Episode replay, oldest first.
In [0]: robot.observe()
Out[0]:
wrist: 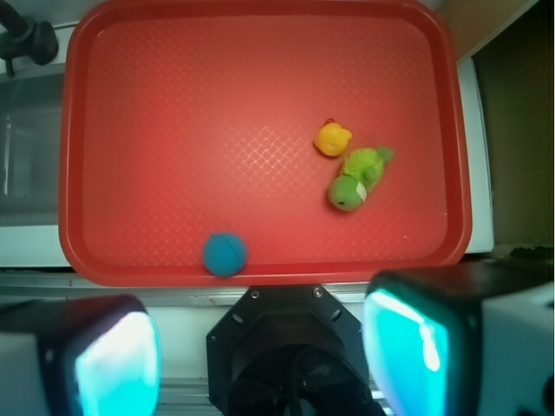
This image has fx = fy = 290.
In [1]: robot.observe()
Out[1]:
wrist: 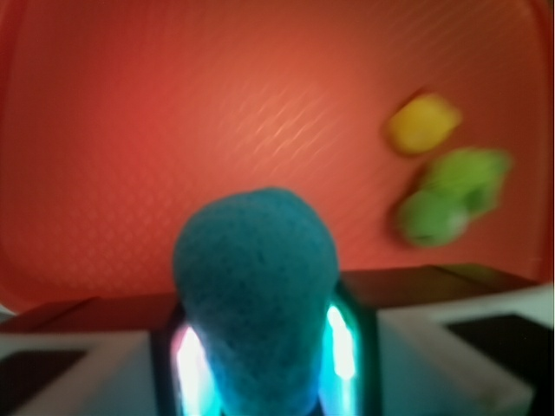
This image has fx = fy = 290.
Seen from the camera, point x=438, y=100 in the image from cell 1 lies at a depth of 192 millimetres.
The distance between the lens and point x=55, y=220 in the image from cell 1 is 178 millimetres.
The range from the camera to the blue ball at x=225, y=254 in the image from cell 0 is 267 millimetres.
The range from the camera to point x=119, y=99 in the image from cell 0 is 302 millimetres.
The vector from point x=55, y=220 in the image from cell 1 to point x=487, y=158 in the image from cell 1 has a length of 268 millimetres.
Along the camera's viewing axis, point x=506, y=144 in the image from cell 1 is 197 millimetres out.
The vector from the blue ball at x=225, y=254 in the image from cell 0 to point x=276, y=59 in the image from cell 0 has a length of 218 millimetres.
